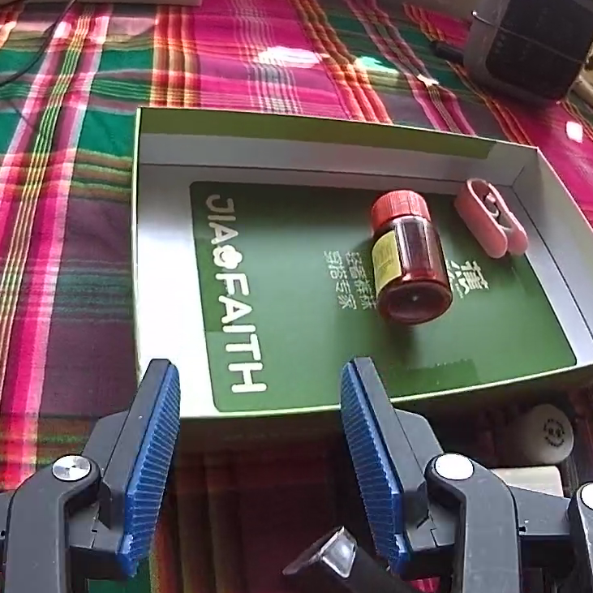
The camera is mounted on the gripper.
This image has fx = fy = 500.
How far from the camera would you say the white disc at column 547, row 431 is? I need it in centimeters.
16.7 cm
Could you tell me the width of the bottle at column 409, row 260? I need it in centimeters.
3.0 cm
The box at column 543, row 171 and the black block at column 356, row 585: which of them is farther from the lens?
the box
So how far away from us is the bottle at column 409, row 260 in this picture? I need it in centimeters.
19.0 cm
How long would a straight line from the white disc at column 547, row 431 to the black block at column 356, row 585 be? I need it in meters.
0.105 m
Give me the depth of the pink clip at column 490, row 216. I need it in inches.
9.7 in
